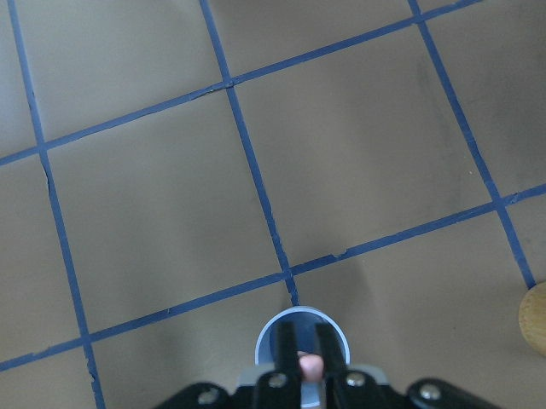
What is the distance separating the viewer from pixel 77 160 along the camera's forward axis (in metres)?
0.482

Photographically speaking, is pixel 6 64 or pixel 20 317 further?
pixel 6 64

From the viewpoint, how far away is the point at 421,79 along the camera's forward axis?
463mm

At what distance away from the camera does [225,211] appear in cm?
45.9

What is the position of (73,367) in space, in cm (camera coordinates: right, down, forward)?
(-22.7, 18.4, 44.6)

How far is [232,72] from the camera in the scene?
483 millimetres

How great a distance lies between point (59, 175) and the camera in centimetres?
48.1

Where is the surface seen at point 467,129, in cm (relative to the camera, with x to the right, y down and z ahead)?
(21.8, -8.6, 45.1)

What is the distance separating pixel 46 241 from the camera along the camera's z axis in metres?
0.470

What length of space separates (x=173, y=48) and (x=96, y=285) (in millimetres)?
300

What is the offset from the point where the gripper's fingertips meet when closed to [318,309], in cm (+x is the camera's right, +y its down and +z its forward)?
(3.6, 5.8, 27.4)

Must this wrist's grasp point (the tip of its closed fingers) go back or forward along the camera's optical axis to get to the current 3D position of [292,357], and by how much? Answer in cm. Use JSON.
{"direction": "back", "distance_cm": 3.0}

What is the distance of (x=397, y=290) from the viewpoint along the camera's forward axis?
43.1 centimetres

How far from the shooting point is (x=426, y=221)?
0.439m

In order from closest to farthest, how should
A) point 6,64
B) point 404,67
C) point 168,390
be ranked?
point 168,390 < point 404,67 < point 6,64

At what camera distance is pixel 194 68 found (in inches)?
19.21

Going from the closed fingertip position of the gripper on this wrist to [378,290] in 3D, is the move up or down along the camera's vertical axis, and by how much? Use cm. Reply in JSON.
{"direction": "down", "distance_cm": 3.7}

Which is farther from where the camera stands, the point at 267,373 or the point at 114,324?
the point at 114,324

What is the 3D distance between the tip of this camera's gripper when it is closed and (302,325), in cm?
32.8

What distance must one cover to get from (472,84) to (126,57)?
418 mm

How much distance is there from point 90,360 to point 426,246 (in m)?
0.396

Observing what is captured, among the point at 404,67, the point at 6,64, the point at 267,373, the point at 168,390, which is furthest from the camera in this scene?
the point at 6,64

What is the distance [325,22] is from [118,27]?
0.262 m

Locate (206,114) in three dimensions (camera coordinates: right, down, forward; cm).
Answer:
(-8.3, -10.9, 47.8)

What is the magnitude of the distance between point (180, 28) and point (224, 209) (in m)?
0.238

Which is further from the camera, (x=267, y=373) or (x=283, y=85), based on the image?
(x=283, y=85)

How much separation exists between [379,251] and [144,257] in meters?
0.266
